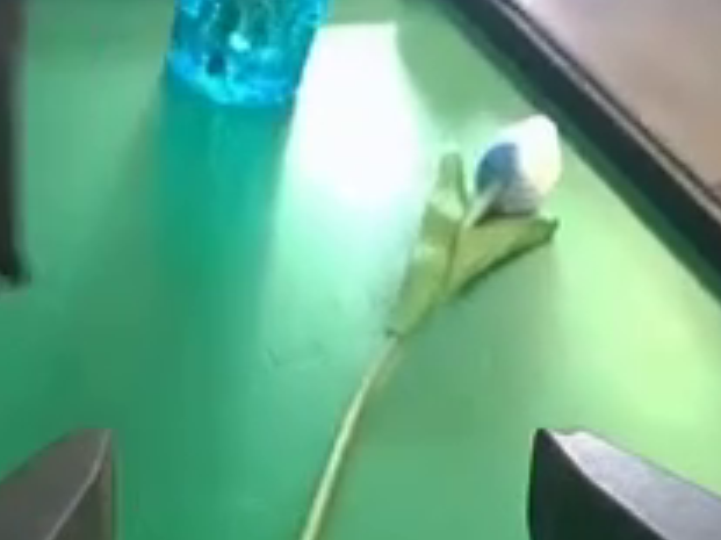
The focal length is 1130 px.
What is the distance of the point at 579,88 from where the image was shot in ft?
1.894

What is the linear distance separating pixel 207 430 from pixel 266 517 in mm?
36

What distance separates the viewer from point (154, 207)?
441 millimetres

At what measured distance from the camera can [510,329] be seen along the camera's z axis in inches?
17.69

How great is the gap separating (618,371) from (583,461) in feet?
1.196

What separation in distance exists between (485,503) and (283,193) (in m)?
0.162

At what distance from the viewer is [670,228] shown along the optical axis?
0.538 m

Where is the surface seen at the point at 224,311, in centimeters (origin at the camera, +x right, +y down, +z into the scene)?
(-5.0, 1.5, 40.9)

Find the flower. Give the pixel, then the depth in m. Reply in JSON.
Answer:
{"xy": [506, 172], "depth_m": 0.502}

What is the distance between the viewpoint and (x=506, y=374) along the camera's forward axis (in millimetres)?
429

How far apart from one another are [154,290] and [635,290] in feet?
0.692

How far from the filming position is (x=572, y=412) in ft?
1.394

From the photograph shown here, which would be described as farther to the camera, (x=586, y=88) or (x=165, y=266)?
(x=586, y=88)

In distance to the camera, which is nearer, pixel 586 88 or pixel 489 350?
pixel 489 350

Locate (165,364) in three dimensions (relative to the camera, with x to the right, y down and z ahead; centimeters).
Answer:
(-6.7, 3.2, 38.0)

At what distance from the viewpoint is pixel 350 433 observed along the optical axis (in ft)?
1.250

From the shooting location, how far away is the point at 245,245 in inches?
17.30
